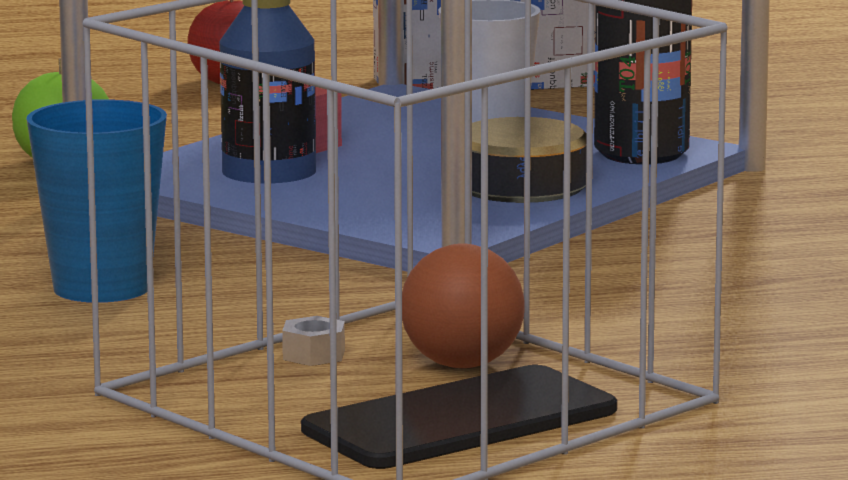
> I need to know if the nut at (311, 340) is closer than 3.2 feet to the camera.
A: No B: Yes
A
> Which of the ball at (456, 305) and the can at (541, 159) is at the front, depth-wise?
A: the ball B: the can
A
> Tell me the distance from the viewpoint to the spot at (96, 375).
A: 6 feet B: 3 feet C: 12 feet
A
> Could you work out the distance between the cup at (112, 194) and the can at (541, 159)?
1 foot
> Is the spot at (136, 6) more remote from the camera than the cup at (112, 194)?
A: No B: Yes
B
